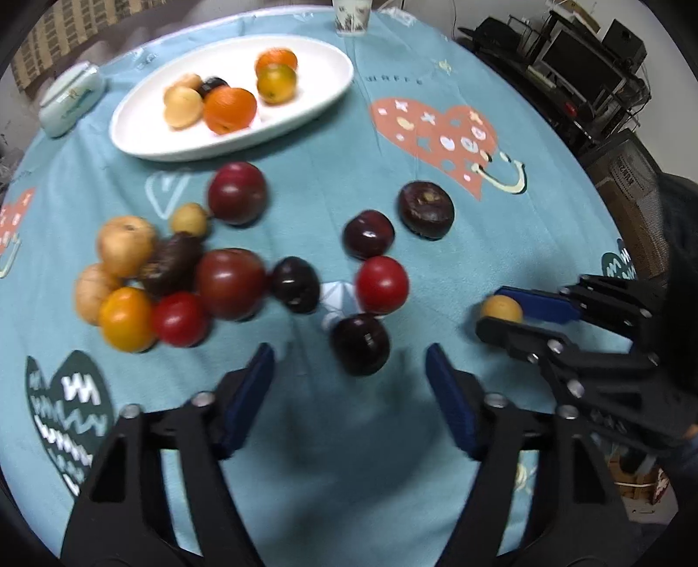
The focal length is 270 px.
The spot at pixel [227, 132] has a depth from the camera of 17.0 centimetres.
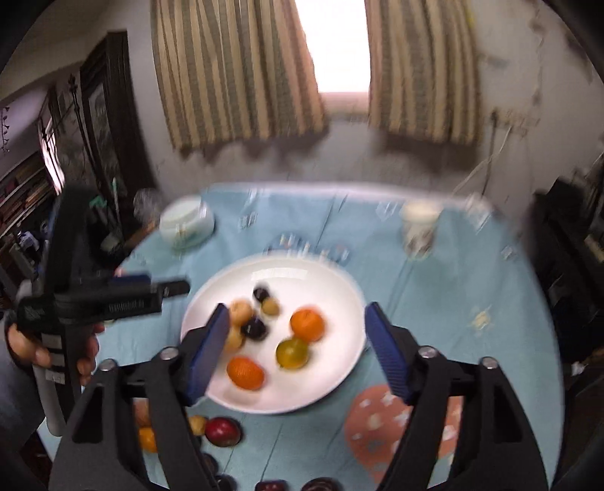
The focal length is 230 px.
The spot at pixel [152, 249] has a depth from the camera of 49.8 centimetres.
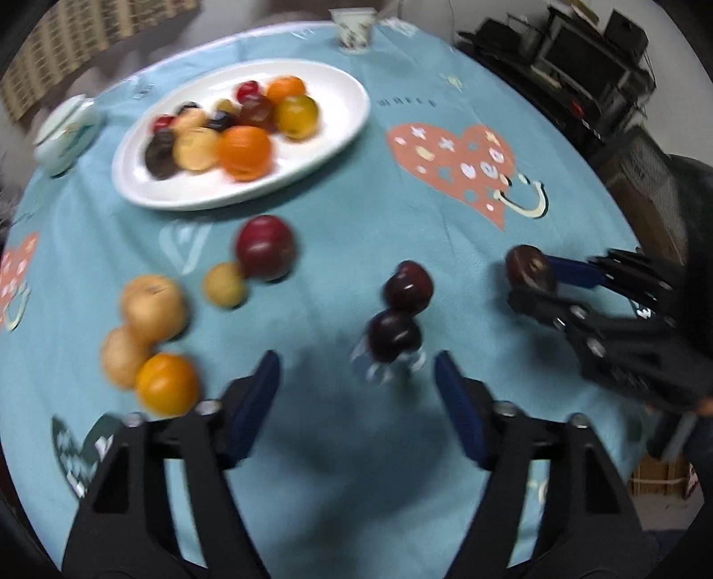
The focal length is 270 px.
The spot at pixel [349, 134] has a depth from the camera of 18.3 centimetres.
